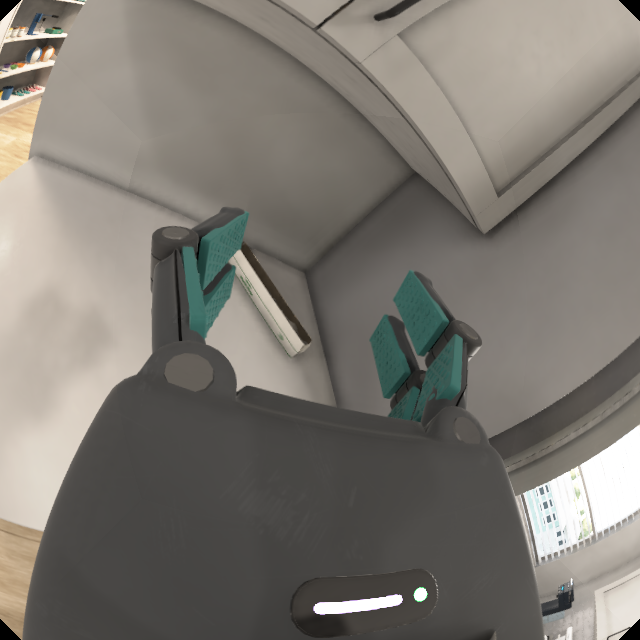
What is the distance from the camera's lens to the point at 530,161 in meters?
0.30

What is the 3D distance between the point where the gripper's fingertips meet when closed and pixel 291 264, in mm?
706

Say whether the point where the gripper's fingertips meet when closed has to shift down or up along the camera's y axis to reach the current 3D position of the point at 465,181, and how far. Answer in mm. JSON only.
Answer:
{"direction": "up", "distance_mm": 195}

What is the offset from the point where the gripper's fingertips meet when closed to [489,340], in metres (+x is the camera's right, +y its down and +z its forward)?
(0.292, 0.049, 0.258)

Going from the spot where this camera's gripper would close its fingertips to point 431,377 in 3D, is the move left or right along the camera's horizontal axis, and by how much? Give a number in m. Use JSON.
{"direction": "right", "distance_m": 0.040}

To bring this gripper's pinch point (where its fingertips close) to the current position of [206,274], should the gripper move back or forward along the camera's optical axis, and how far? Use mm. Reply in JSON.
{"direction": "back", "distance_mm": 42}

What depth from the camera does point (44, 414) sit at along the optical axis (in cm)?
18.4

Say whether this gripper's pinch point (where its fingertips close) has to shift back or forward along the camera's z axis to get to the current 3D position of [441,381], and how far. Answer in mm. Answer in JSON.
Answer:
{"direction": "back", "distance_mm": 58}

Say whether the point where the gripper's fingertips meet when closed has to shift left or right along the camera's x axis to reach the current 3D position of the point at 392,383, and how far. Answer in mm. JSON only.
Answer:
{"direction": "right", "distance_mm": 36}

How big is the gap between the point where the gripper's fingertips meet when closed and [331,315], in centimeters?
57.5

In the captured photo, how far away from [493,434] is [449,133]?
44.8 centimetres

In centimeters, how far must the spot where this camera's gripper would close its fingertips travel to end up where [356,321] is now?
51.0

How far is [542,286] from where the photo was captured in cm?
33.1

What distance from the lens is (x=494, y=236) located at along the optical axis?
418 millimetres

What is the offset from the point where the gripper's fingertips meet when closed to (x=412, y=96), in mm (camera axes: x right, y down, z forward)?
(108, -243, 85)

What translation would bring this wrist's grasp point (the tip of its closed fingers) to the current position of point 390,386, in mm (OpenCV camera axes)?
(35, 45, -10)

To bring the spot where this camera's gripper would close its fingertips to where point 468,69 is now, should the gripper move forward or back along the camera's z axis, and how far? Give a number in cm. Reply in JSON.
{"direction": "forward", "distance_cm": 5.5}

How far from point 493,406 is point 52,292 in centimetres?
73.0

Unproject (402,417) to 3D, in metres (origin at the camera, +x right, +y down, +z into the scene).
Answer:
(0.030, 0.035, 0.088)

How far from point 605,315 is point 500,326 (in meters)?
0.20
